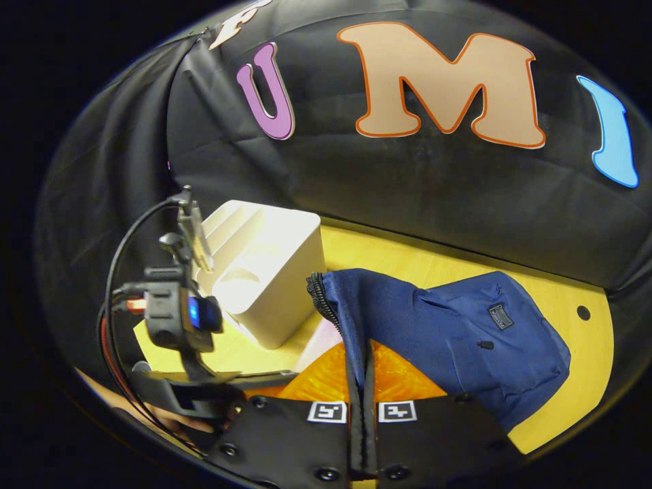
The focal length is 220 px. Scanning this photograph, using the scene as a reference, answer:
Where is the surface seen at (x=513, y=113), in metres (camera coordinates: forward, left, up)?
(0.190, -0.292, 0.256)

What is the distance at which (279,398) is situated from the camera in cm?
6.6

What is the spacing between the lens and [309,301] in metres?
0.408

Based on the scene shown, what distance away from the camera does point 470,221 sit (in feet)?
1.342

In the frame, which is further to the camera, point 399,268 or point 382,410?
point 399,268

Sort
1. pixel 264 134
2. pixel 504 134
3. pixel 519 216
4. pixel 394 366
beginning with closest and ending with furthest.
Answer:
pixel 394 366
pixel 504 134
pixel 519 216
pixel 264 134

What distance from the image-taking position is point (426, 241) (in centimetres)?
54.7

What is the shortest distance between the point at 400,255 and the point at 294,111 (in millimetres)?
483

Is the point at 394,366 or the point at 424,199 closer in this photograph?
the point at 394,366

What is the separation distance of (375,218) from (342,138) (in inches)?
9.89

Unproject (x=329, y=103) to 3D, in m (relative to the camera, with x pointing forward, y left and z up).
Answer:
(0.367, 0.008, 0.333)

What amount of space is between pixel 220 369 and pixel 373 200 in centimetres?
55.5

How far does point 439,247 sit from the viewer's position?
0.527 m

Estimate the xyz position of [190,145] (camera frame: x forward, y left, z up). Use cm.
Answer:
(63.8, 54.0, 42.5)

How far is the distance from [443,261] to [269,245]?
40.8cm

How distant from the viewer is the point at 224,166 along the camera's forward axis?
675 mm

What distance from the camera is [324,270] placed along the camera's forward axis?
1.435ft

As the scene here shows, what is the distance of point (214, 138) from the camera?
1.981 ft

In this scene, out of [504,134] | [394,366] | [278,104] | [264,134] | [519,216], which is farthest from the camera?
[264,134]

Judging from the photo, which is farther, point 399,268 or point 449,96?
point 399,268

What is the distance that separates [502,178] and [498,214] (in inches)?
3.89

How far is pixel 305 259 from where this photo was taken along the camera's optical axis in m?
0.370

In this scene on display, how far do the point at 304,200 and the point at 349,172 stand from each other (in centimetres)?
19.8
